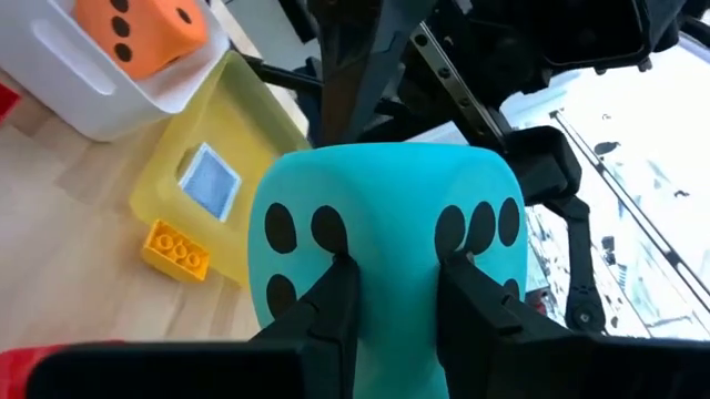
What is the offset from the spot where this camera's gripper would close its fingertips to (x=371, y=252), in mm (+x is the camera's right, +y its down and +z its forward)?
(-7, -7, -22)

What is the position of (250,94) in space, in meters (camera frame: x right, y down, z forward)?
(-0.152, -0.153, 0.506)

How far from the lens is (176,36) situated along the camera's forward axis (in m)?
0.336

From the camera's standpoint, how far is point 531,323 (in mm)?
63

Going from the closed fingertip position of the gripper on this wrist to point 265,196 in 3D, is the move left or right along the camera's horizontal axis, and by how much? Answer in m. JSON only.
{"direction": "left", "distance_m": 0.039}

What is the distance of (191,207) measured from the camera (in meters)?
0.306

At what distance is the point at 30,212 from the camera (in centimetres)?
24.6

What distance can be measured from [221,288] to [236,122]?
248mm

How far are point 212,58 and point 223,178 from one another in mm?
132

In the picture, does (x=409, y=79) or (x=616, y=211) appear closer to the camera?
(x=409, y=79)

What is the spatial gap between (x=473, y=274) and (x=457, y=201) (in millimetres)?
21

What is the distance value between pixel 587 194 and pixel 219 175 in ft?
12.515

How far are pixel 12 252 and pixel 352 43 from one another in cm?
25.8

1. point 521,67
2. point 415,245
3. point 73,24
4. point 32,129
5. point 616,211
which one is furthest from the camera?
point 616,211

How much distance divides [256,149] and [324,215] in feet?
1.558

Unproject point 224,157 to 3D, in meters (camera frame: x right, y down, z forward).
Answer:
(-0.171, -0.058, 0.461)

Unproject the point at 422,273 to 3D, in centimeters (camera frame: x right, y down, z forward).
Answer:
(1.6, 1.7, 8.8)

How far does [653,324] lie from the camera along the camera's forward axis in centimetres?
285.9

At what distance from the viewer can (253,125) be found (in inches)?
21.23

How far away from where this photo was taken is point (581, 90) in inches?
146.22

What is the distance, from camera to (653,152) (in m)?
3.206

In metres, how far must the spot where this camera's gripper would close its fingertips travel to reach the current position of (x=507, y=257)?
0.040

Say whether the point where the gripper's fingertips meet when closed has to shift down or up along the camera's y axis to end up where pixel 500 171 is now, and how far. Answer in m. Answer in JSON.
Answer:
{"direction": "up", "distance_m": 0.029}

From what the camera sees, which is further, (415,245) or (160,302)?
(160,302)

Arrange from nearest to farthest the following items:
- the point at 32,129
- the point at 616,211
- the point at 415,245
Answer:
the point at 415,245 < the point at 32,129 < the point at 616,211

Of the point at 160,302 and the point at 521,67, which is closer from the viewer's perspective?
the point at 521,67

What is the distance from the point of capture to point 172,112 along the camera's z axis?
0.934 ft
